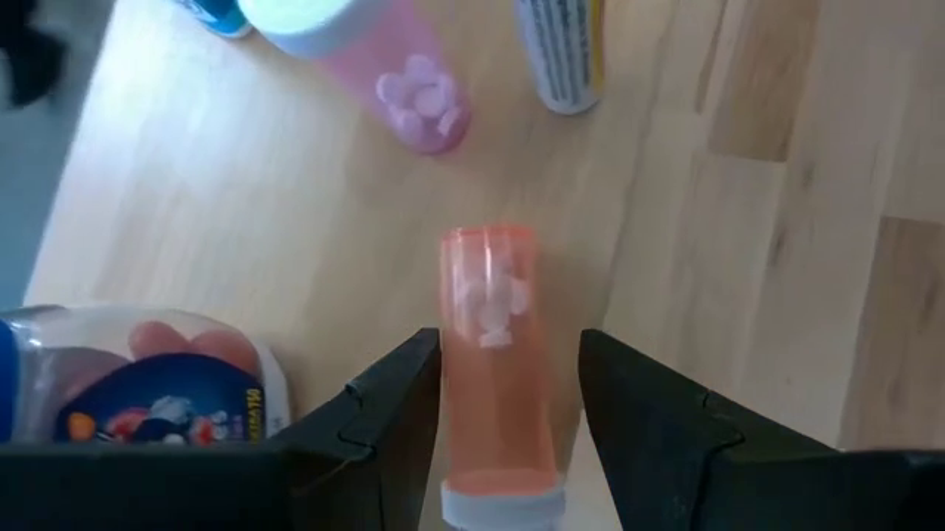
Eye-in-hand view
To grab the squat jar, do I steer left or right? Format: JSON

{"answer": "left"}

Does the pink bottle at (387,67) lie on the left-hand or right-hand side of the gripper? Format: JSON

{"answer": "left"}

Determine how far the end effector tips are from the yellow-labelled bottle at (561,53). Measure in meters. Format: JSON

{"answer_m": 0.064}

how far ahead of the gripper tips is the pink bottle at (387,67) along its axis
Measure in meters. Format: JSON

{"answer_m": 0.006}

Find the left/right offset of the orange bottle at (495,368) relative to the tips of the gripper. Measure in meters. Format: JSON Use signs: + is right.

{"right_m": -0.006}

